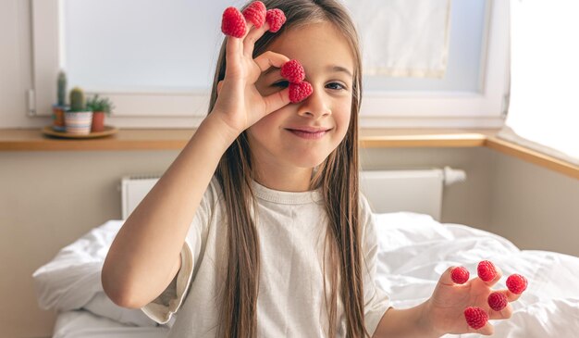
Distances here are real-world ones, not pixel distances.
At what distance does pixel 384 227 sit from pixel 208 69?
0.91m

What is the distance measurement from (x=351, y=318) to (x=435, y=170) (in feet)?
4.38

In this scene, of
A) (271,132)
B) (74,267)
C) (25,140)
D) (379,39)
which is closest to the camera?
(271,132)

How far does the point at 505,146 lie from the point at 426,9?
559mm

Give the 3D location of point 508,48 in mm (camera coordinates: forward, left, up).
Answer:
(2643, -800, 440)

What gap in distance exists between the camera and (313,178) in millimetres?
1294

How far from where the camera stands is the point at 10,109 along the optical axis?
2287mm

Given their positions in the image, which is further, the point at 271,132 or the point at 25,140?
the point at 25,140

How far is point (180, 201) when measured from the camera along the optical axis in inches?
36.9

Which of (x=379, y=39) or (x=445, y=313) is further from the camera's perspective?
(x=379, y=39)

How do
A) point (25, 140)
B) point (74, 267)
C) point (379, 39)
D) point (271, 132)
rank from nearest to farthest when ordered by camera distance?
point (271, 132), point (74, 267), point (25, 140), point (379, 39)

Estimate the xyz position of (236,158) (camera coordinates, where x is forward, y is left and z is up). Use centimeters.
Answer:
(122, 9, 2)

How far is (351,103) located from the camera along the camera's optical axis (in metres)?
1.25

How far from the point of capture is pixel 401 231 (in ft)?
6.37

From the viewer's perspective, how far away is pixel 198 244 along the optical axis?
3.72ft

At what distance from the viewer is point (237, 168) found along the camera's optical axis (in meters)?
1.22

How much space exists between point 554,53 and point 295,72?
4.36ft

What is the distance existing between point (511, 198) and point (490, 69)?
19.2 inches

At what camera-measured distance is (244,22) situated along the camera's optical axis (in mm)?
920

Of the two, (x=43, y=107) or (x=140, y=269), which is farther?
(x=43, y=107)

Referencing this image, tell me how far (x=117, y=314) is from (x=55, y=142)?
822 mm

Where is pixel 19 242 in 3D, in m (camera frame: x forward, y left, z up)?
(2.31, 0.86, -0.23)

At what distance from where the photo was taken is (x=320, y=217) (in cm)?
128
